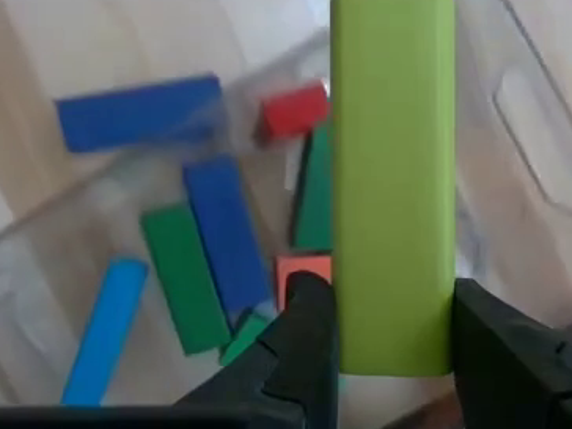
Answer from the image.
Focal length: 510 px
1. Do you know how wide the green bar @ x=176, y=256 is (millimetres)?
22 mm
2. Measure the lime-green bar block @ x=393, y=22 to the green bar @ x=176, y=256, straight line. In millimetres, please.
186 mm
3. From end to end, how long is the green bar @ x=176, y=256 (millimetres)?
73 mm
